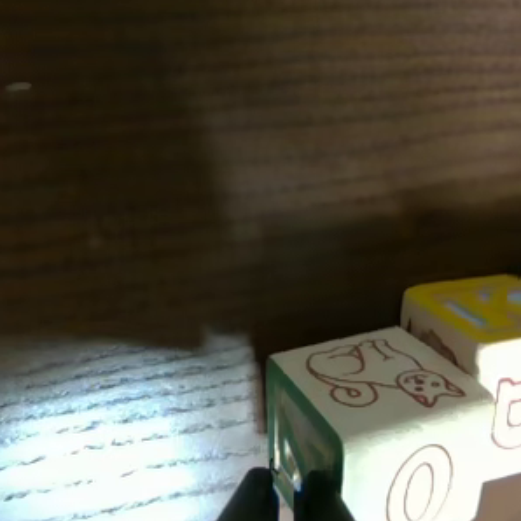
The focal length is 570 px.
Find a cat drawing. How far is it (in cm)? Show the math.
Location: (366, 366)
Opposite edges: (310, 373), (436, 373)
Span in pixels = 436 - 310 = 126 px
Actual span ≈ 2.2 cm
Depth = focal length · actual span / span in pixels = 570 · 2.2 / 126 = 10.0 cm
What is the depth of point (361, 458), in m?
0.09
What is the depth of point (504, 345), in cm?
9.8
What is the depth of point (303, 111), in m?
0.10
